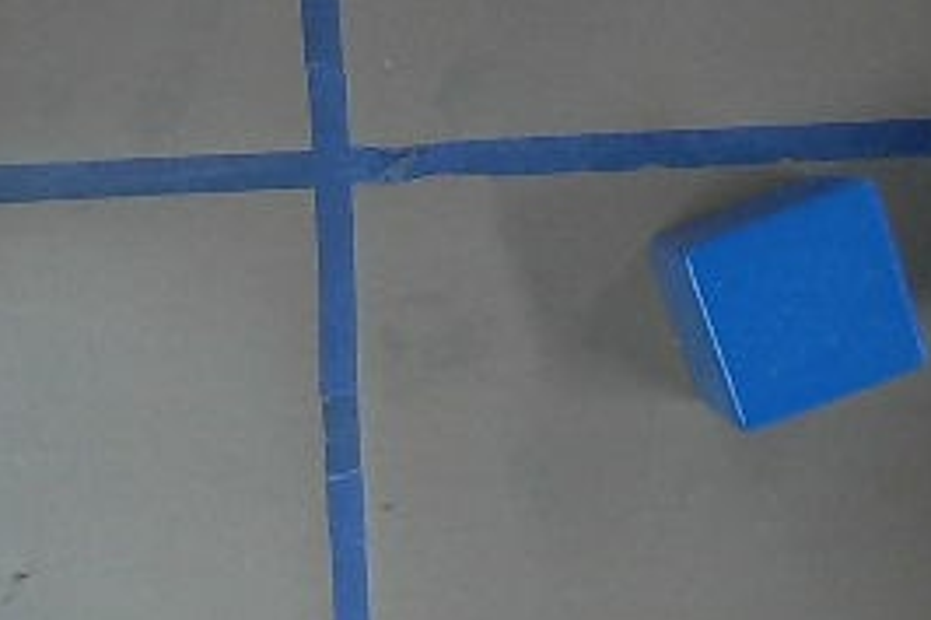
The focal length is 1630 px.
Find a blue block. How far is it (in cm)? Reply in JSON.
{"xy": [789, 288], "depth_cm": 39.7}
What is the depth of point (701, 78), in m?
0.435
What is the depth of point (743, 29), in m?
0.432
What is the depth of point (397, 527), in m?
0.463
